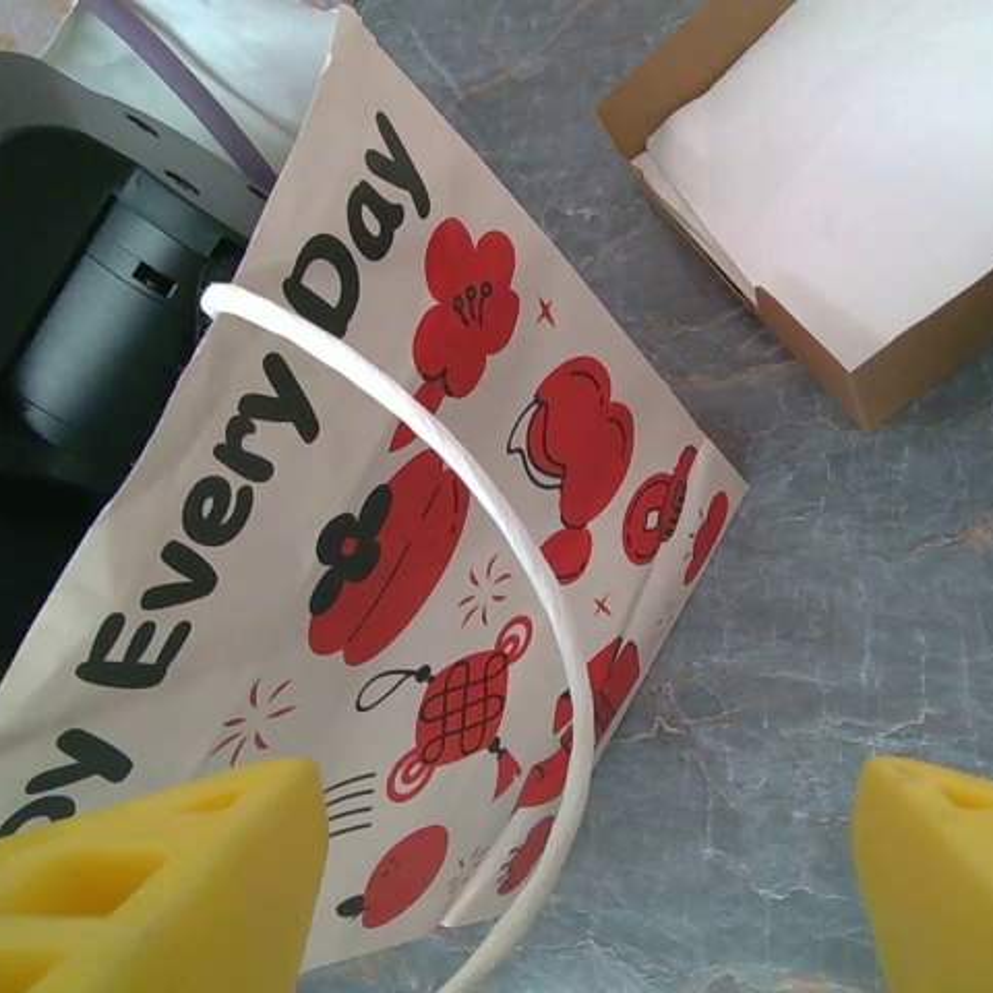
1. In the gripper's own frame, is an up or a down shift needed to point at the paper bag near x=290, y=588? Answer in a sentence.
In the tool frame, the vertical direction toward the paper bag near x=290, y=588 is down.
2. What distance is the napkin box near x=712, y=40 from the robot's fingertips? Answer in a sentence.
The straight-line distance between the gripper tips and the napkin box near x=712, y=40 is 414 millimeters.
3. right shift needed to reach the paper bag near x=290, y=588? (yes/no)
No
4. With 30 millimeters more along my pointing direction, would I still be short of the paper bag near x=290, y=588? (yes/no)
Yes
